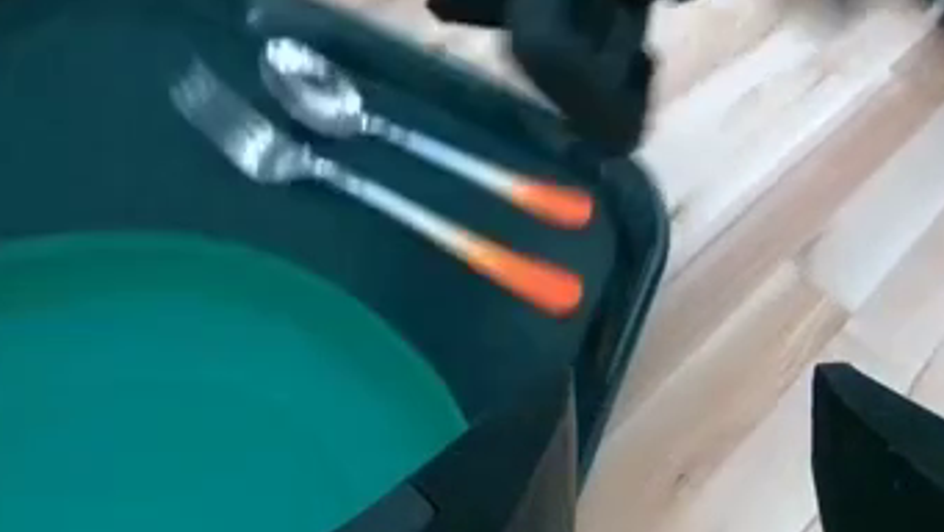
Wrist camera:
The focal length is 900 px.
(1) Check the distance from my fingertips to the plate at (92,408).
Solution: 28.2 cm.
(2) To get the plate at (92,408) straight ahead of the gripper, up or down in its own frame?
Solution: Down.
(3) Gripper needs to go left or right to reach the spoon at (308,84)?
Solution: Left.
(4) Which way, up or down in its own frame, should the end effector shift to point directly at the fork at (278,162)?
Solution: Down.
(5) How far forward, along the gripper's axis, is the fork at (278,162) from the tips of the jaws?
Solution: 30.2 cm.
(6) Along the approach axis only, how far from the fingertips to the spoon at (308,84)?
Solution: 33.9 cm.
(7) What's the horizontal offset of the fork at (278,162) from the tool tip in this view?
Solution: 16.3 cm left.
